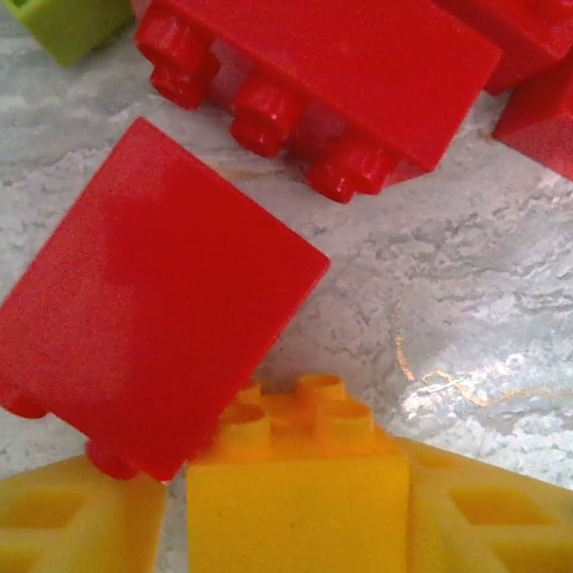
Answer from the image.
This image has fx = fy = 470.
**Which way does the red brick at (149, 310) have to go in the picture to reach the orange-yellow brick at (293, 490)? Up or down?**
down

**Robot gripper fingers open to 0.64 inches: is the red brick at (149, 310) narrow enough to fit between them?**
no

**For a robot that picked up the orange-yellow brick at (293, 490), which way would it carry it to reach the red brick at (149, 310), left or right in the frame?**
left

